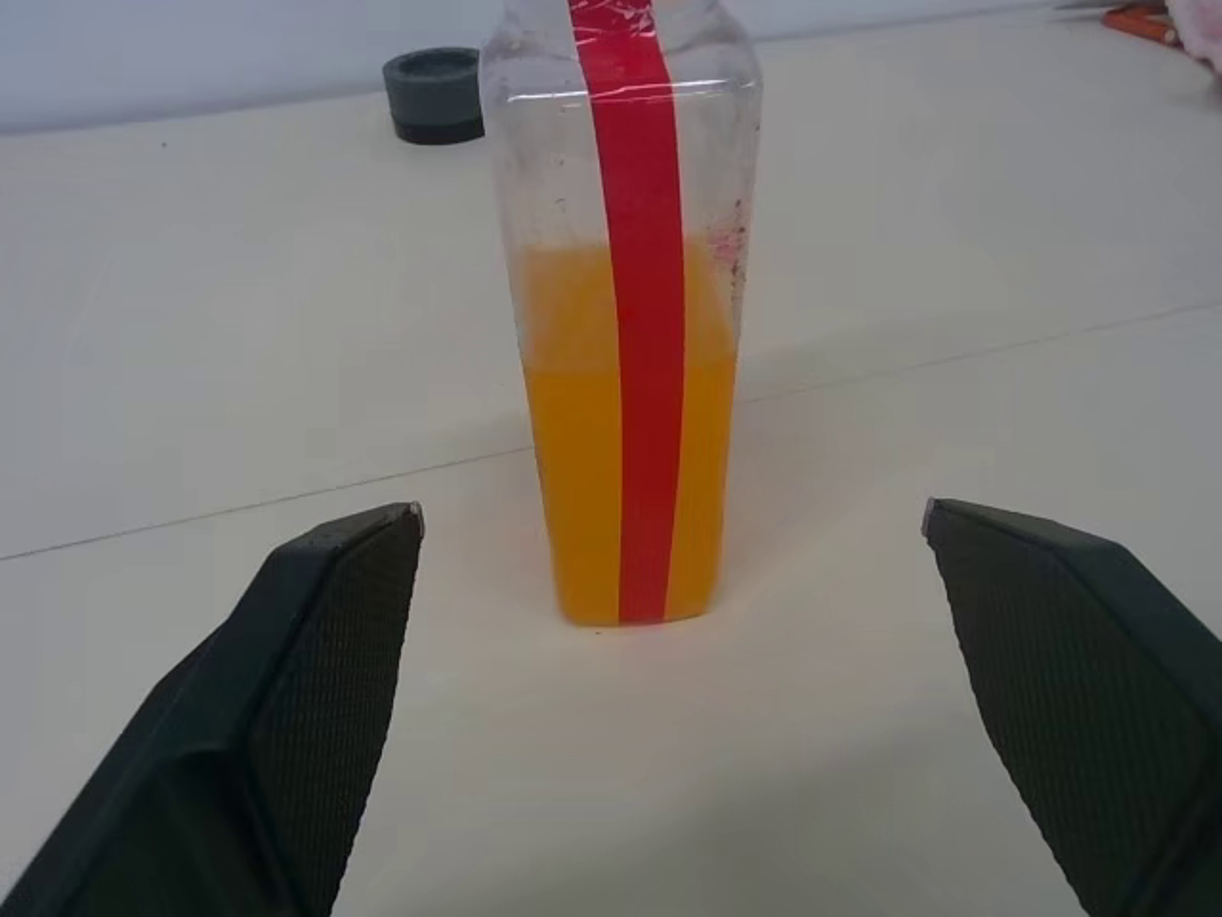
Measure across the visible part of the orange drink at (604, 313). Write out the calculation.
Actual size ≈ 4.1 cm
Edge pixels: (516, 313), (739, 313)
Size in the image = 739 − 516 = 223 px
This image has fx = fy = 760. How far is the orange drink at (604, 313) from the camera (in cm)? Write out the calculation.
Distance from the camera = focal length × actual size / size in the image = 760 × 4.1 / 223 = 14.0 cm
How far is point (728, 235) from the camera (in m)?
0.13
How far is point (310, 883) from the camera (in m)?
0.07
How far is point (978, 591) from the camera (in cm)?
9.0
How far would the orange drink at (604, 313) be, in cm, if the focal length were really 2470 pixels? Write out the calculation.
Distance from the camera = focal length × actual size / size in the image = 2470 × 4.1 / 223 = 45.4 cm
